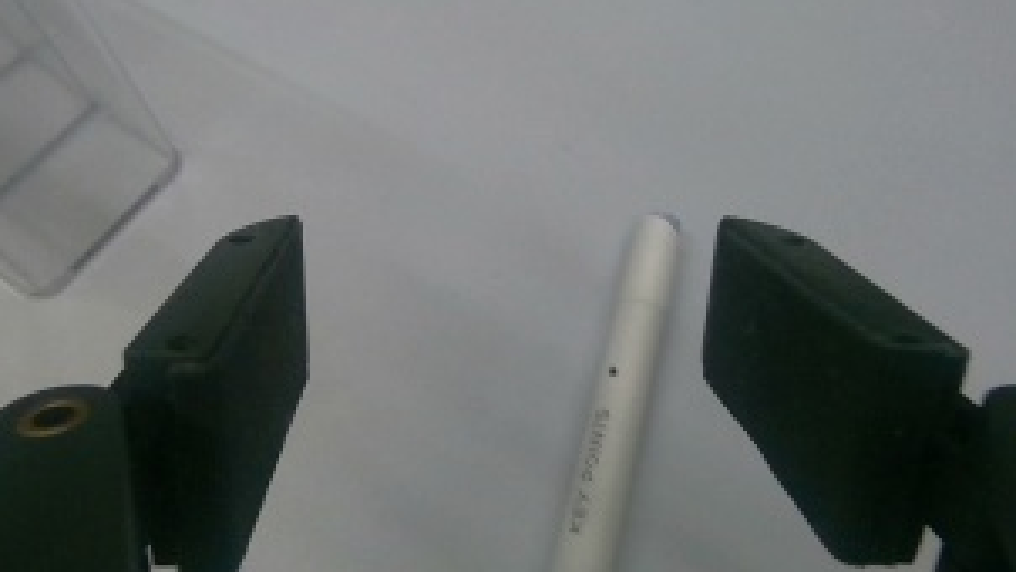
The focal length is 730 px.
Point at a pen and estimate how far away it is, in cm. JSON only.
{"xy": [613, 425], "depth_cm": 16.4}
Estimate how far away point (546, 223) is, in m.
0.20
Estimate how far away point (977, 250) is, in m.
0.19
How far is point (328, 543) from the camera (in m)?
0.17
